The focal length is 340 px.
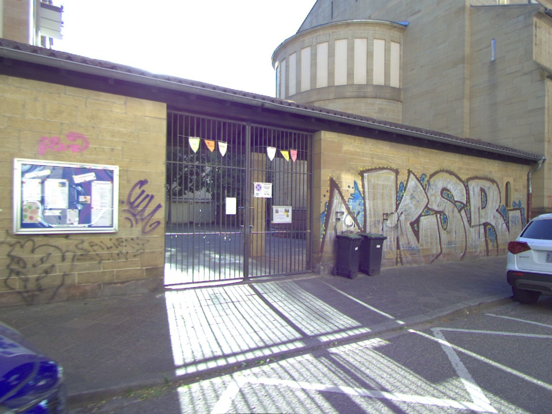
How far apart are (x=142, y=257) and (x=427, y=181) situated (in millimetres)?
7996

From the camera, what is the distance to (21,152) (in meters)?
4.69

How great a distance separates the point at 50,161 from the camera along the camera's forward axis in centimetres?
481

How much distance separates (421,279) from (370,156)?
3077 millimetres

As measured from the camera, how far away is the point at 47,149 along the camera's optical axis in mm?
4866

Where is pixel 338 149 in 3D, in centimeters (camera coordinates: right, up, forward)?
(144, 128, 801)

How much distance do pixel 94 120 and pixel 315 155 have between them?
4562 millimetres

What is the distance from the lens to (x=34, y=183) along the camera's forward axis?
4.75 metres

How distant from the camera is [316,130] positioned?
7830mm

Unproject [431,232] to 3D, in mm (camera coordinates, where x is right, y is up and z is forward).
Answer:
(4469, -712, 10022)

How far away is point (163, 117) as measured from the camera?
584cm

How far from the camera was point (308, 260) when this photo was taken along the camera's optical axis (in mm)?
7918

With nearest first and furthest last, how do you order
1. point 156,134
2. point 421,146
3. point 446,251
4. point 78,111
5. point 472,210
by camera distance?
point 78,111, point 156,134, point 421,146, point 446,251, point 472,210

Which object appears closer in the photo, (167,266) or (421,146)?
(167,266)

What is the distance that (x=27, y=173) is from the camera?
15.5 feet

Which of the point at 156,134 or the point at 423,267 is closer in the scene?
the point at 156,134

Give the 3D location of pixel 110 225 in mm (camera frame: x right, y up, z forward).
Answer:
(-2605, -285, 5233)

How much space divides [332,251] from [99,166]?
203 inches

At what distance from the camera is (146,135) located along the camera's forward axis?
18.4 ft

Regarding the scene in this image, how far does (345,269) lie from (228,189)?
21732mm

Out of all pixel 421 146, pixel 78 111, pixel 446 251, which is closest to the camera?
pixel 78 111

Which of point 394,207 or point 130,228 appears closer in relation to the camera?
point 130,228

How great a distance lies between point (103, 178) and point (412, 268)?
724 cm
